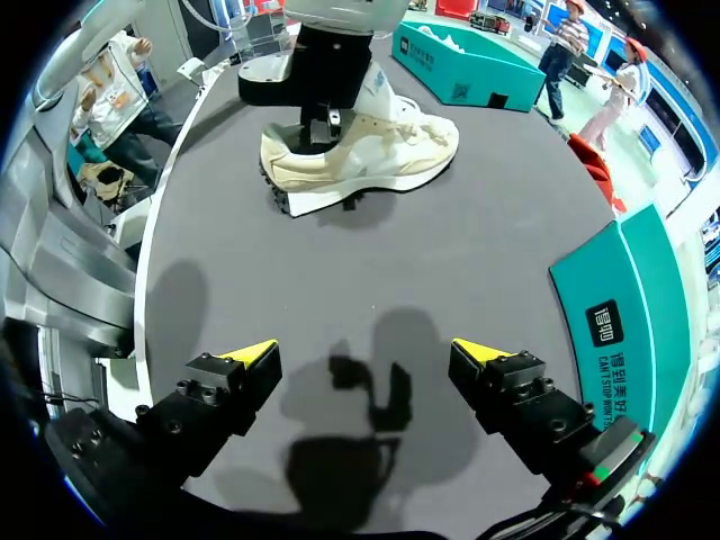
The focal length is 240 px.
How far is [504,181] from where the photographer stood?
0.337 meters

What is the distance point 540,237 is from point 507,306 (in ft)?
0.445

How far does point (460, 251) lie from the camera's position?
28.6 cm

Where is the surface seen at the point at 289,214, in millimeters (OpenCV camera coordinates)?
(-102, -61, 309)

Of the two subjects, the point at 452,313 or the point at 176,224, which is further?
the point at 176,224

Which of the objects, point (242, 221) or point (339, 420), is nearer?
point (339, 420)

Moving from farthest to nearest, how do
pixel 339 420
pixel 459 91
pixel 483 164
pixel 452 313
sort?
pixel 459 91 > pixel 483 164 > pixel 452 313 > pixel 339 420

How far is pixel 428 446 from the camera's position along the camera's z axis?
7.63 inches

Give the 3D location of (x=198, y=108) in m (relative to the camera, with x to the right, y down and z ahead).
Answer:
(-0.506, -0.457, 0.482)

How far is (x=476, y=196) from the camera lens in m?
0.322

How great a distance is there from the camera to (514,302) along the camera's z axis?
0.258 meters

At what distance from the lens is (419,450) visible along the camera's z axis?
19.2 cm

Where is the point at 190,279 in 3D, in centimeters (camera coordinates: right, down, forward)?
(-24.6, 2.9, 27.1)

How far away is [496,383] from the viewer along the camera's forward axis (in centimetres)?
6.6

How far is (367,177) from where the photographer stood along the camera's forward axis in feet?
0.933

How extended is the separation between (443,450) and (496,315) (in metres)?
0.172

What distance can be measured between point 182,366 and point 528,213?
55.2 cm

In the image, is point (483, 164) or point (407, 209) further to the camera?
point (483, 164)

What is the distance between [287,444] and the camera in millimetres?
194

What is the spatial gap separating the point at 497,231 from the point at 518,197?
9.3 centimetres

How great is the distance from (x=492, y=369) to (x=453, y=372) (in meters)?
0.038

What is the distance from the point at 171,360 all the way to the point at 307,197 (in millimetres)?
297

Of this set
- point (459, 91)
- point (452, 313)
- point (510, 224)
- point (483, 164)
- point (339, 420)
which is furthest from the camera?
point (459, 91)
